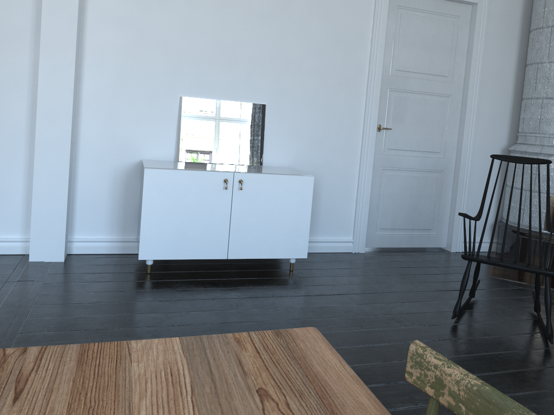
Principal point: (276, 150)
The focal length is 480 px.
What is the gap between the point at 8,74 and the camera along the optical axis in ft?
10.9

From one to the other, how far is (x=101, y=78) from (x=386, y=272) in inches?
103

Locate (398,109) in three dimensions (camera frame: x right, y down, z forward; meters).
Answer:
(1.11, -0.38, 4.34)

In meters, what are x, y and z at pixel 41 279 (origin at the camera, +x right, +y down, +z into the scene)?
(-1.48, 0.81, 2.99)

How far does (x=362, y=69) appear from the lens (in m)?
4.14

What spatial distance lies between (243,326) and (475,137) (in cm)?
308

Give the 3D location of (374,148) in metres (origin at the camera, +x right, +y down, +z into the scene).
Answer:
(0.86, -0.02, 4.21)

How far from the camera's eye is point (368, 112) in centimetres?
416

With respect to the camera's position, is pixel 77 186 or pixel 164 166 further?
pixel 164 166

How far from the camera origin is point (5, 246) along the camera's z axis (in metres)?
3.40

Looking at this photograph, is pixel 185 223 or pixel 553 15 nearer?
pixel 185 223

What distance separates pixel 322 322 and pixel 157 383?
83.6 inches

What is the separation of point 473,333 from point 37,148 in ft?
9.82

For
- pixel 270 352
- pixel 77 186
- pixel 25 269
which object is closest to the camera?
pixel 270 352

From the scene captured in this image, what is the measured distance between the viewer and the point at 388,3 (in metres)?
4.13

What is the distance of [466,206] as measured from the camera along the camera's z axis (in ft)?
15.0

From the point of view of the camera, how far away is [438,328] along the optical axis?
108 inches

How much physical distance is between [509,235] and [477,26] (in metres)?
1.96

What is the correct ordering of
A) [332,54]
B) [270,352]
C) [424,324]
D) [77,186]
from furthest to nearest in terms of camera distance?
[332,54] → [77,186] → [424,324] → [270,352]

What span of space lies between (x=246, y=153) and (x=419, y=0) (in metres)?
2.11

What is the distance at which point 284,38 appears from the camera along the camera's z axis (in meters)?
3.91

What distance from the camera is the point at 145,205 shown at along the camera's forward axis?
3.14 metres

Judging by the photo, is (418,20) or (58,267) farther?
(418,20)
